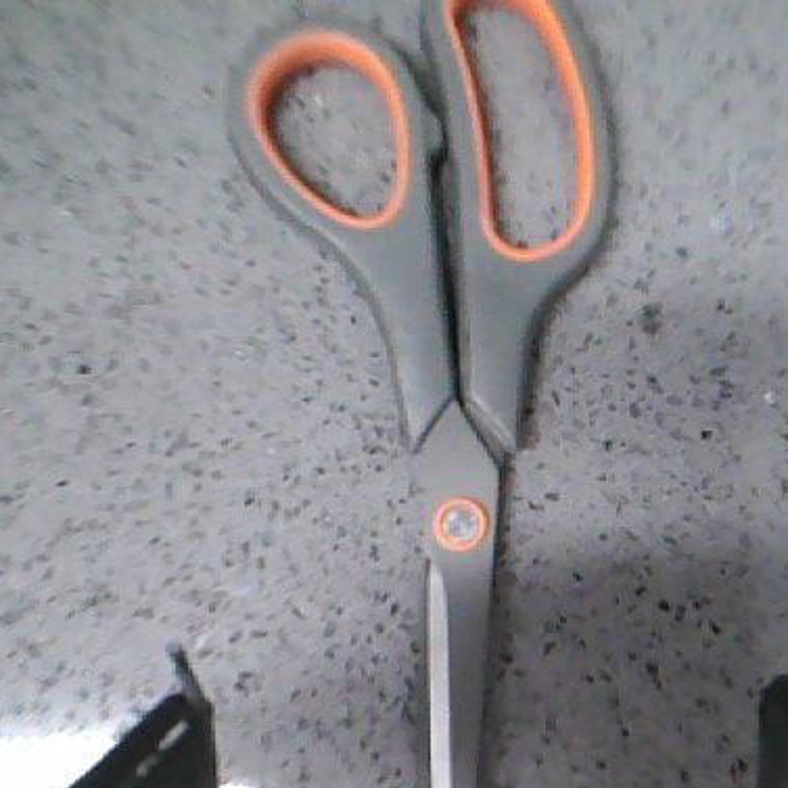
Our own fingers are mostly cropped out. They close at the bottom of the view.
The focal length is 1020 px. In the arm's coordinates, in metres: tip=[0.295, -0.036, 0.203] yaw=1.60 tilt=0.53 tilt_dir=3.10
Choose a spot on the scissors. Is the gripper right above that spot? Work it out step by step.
Scissors: pixel (462, 345)
Spot straight below the gripper: (478, 715)
Error right in the image ≈ -0.001 m
Error up in the image ≈ 0.072 m
Image right, in the arm's axes = (cos(yaw), sin(yaw)) = (cos(1.60), sin(1.60)) = (-0.029, 1.000)
Image up, in the arm's axes = (-sin(yaw), cos(yaw)) = (-1.000, -0.029)
Move = error right × image right + error up × image up = -0.001 × (-0.029, 1.000) + 0.072 × (-1.000, -0.029) = (-0.072, -0.003) m
Target = tip + move = (0.295, -0.036) + (-0.072, -0.003) = (0.223, -0.039) m
Distance to move = √((-0.072)² + (-0.003)²) = 0.072 m
Lined up (within 0.02 m)? 0.072 ≥ 0.02, so no
